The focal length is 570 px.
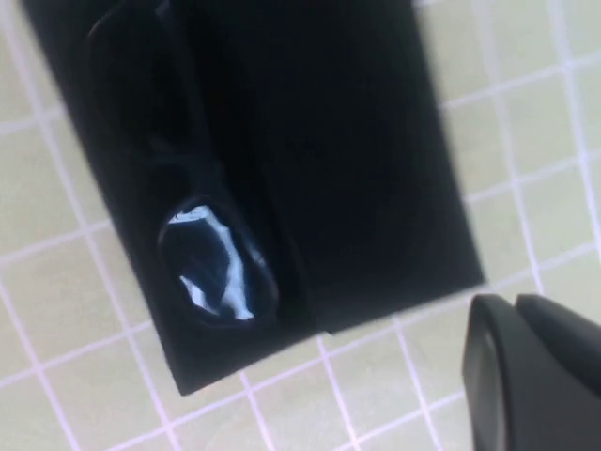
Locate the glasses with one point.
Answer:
[217,268]

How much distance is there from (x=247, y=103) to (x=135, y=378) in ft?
0.44

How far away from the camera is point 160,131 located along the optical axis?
21.1 cm

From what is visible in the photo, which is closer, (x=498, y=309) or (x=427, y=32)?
(x=498, y=309)

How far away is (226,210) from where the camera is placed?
8.70 inches

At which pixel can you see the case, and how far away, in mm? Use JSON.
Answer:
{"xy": [357, 141], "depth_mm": 218}

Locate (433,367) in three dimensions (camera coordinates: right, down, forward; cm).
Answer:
(6.9, 6.7, 29.5)

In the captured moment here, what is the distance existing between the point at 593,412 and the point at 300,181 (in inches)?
6.04

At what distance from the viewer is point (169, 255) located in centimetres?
21.9

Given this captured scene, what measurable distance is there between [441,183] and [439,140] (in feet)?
0.06

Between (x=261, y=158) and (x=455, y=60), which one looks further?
(x=455, y=60)

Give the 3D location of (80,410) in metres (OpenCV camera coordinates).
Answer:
(-0.098, 0.077, 0.257)

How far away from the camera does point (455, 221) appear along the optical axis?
8.93 inches

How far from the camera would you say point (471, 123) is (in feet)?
0.92

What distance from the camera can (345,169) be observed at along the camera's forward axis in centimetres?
22.0

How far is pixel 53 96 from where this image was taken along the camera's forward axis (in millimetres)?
235

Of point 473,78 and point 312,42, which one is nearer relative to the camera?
point 312,42

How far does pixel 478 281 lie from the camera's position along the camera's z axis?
0.764 ft

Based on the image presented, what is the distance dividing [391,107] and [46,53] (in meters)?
0.12
